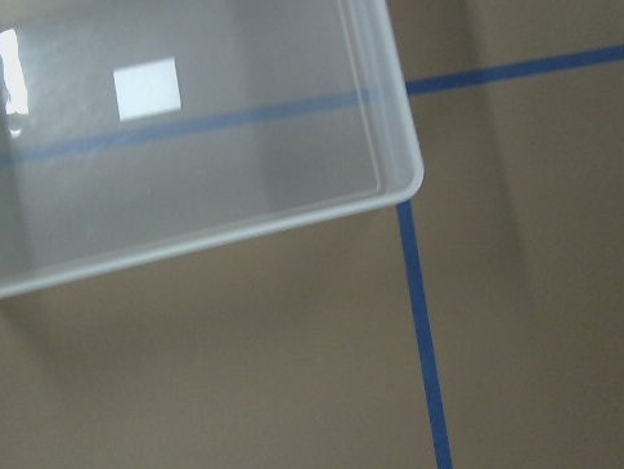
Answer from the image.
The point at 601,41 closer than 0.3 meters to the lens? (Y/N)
N
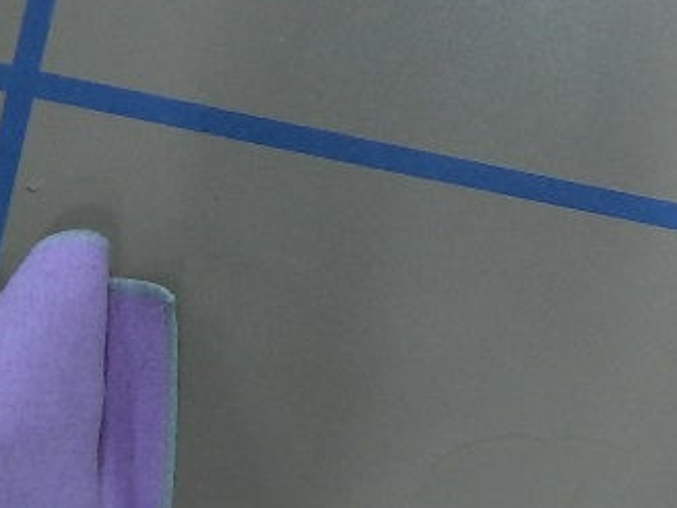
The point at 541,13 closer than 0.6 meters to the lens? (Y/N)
Y
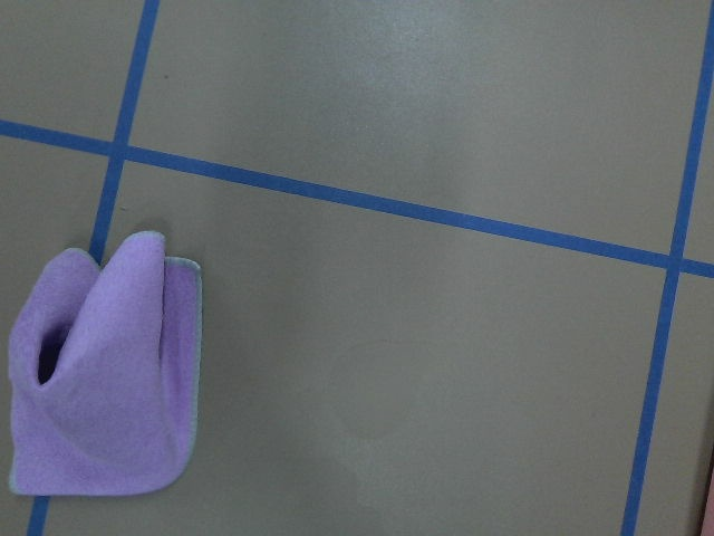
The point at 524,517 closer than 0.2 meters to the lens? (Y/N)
N
